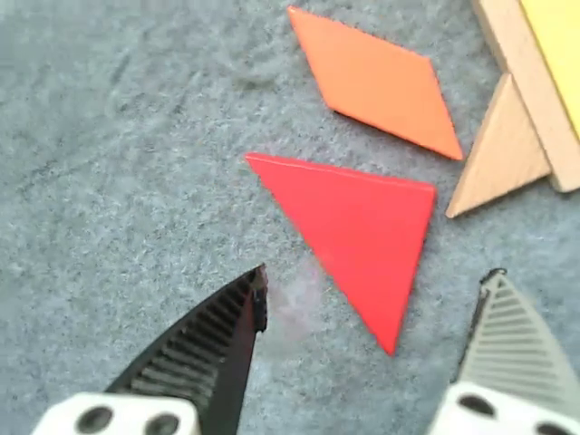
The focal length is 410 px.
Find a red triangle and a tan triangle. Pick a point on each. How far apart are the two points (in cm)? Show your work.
Red triangle: pixel (363, 222), depth ≈ 14.7 cm
Tan triangle: pixel (506, 159), depth ≈ 13.3 cm
Gap in the image plane ≈ 4.8 cm
Depth gap = 14.7 − 13.3 = 1.4 cm
Straight-line distance = √(gap in the image plane² + depth gap²) = √(4.8² + 1.4²) = 5.0 cm
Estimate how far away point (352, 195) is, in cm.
14.6
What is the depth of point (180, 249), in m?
0.17
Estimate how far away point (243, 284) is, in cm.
11.7
